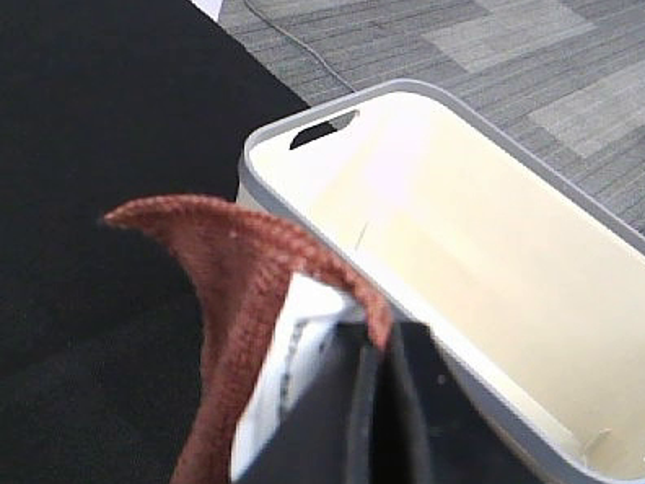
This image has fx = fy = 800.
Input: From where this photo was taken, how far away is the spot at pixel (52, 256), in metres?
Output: 0.729 metres
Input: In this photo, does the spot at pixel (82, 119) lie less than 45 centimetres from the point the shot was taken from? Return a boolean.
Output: false
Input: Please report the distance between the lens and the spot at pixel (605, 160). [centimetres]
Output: 251.1 centimetres
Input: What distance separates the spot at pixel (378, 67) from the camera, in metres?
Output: 2.517 metres
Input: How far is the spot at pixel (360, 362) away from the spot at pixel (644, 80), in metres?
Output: 3.207 metres
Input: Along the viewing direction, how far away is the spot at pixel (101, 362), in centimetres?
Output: 67.0 centimetres
